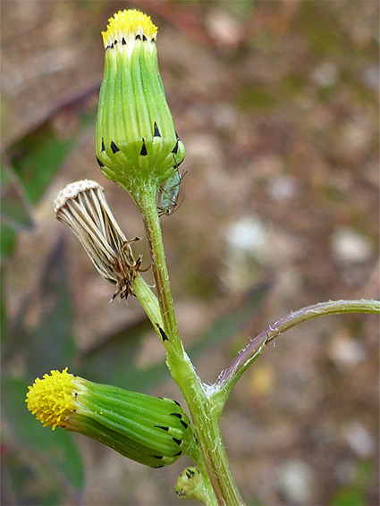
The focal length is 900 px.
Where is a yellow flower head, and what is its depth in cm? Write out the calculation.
Location: (134, 110)
Opposite edges: (125, 12), (139, 196)
Size in the image = √((139 − 125)² + (196 − 12)²) = 185 px
True size ≈ 1.1 cm
Depth = focal length × true size / size in the image = 900 × 1.1 / 185 = 5.4 cm
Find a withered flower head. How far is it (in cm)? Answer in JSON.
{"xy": [98, 233], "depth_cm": 5.2}
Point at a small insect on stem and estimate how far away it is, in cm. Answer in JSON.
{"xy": [171, 194], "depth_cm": 5.5}
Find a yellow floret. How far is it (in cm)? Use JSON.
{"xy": [52, 398], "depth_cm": 5.0}
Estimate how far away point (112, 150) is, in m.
0.051
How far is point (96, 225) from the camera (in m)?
0.052
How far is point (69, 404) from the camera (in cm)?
4.9
